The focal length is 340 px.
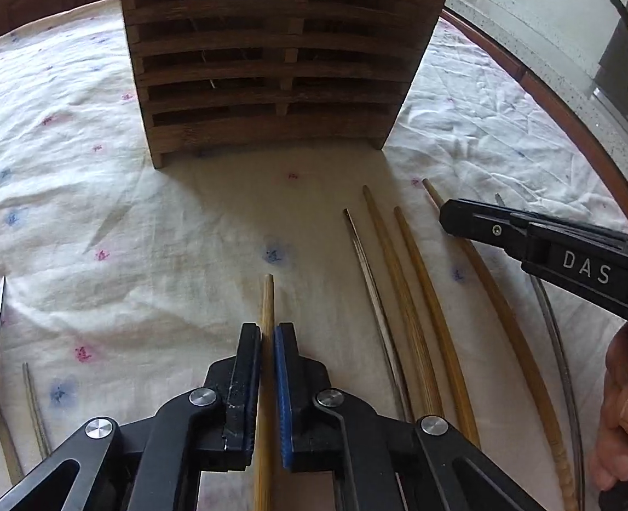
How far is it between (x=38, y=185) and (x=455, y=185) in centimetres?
24.9

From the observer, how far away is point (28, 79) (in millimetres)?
180

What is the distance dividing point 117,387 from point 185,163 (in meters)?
0.116

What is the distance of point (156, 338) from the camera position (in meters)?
0.116

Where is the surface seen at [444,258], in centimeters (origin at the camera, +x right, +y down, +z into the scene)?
(6.9, 0.2, 16.9)

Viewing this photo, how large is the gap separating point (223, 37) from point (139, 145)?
0.085m

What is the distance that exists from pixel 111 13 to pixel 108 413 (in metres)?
0.393

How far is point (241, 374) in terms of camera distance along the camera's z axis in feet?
0.277

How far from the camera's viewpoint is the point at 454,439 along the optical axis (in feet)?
0.208

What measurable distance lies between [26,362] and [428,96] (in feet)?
1.076

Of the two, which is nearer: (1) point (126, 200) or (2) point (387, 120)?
(1) point (126, 200)

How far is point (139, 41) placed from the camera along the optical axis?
0.100m

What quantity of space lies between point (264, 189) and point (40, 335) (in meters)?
0.126

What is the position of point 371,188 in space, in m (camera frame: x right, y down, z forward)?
(0.032, -0.037, 0.183)

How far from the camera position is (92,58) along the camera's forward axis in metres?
0.204

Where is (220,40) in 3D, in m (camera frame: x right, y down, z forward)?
(-0.035, -0.087, 0.114)

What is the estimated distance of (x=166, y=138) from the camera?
0.148 metres

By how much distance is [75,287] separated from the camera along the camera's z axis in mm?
116

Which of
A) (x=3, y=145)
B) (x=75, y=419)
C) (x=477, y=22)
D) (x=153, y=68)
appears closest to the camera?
(x=75, y=419)

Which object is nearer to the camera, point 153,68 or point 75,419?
point 75,419

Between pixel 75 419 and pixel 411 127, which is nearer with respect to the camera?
pixel 75 419

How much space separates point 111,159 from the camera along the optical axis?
154mm

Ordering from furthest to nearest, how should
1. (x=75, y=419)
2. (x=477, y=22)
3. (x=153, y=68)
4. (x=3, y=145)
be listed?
(x=477, y=22), (x=3, y=145), (x=153, y=68), (x=75, y=419)
